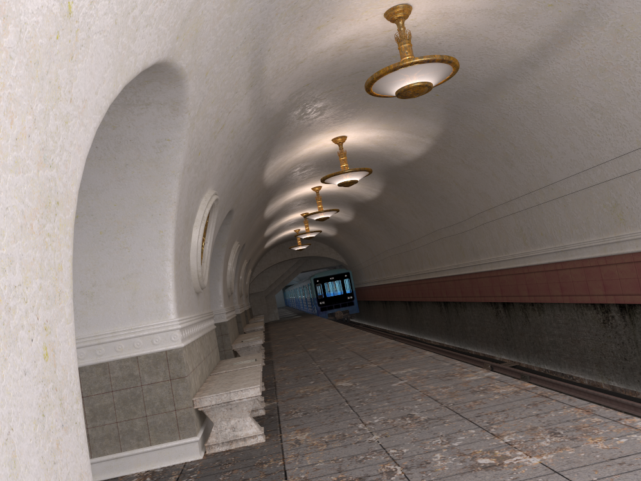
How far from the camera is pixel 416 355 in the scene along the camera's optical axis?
8583 millimetres

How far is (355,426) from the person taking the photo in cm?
508

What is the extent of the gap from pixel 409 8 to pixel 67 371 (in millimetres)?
5174

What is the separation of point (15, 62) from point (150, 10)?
124 cm

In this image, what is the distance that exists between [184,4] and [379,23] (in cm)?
350

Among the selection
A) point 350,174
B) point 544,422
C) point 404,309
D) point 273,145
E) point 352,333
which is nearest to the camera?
point 544,422

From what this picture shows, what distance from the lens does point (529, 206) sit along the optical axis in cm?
968

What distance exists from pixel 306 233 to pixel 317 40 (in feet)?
46.0

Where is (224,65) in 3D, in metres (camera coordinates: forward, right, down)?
(4.62, -0.78, -1.42)

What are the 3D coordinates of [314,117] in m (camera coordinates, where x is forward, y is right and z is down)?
(8.98, -0.10, -1.93)

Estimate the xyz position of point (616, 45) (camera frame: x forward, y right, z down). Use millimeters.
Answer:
(5871, 3057, -2012)

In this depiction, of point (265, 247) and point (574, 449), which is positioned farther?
point (265, 247)

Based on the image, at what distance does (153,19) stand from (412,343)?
50.8 ft

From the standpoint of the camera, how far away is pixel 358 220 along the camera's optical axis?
20.4 metres

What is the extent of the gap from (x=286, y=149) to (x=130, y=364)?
577cm

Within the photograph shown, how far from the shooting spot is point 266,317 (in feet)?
102

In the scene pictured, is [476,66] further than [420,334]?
No

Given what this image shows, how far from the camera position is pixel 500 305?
12168 millimetres

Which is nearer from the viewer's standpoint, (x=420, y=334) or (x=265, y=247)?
(x=420, y=334)

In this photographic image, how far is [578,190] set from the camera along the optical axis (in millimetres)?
8106

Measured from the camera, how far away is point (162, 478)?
14.9 ft

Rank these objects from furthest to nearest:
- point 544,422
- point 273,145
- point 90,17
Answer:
point 273,145, point 544,422, point 90,17

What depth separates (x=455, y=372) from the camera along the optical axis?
6689 mm
